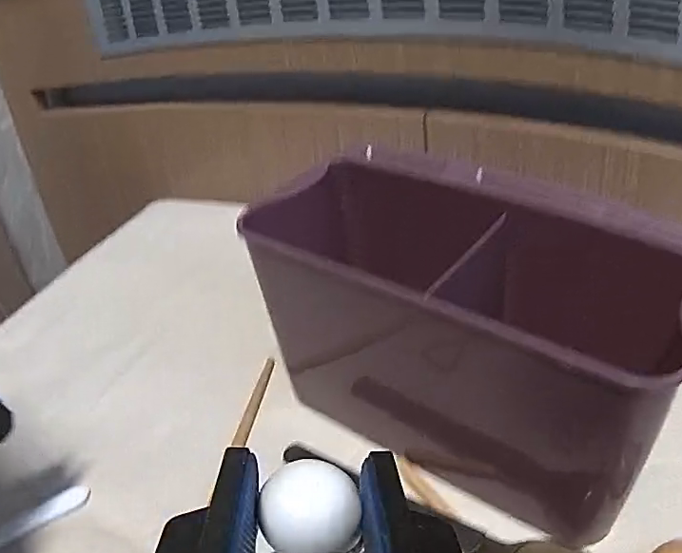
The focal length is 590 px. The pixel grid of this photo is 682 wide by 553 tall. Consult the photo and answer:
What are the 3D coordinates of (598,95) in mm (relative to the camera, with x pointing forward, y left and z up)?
(311, -152, 108)

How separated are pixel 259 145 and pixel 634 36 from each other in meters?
0.29

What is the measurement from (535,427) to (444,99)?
24.6 cm

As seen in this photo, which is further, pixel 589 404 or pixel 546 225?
pixel 546 225

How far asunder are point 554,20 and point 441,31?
71 mm

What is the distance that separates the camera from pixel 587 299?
0.24 meters

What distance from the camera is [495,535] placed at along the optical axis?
0.23 m

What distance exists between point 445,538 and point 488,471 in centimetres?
14.5

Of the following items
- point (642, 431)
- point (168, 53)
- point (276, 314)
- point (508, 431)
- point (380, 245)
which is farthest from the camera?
point (168, 53)

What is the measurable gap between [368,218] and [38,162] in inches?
20.13

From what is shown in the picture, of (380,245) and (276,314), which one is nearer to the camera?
(276,314)

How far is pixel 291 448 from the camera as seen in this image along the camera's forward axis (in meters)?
0.28

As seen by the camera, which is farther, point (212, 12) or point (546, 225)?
point (212, 12)

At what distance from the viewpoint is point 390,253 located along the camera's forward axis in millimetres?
300

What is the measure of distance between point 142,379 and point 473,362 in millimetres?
220

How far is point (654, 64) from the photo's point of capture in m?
0.28

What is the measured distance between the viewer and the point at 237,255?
434mm

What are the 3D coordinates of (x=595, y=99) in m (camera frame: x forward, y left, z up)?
(0.315, -0.152, 0.107)

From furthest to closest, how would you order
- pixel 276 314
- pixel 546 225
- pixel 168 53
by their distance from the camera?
1. pixel 168 53
2. pixel 276 314
3. pixel 546 225

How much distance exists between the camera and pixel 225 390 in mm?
319

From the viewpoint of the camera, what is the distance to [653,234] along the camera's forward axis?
0.21 m

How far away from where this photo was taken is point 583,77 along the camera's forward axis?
1.006 ft

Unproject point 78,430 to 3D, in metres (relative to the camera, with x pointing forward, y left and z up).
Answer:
(0.303, 0.150, -0.087)
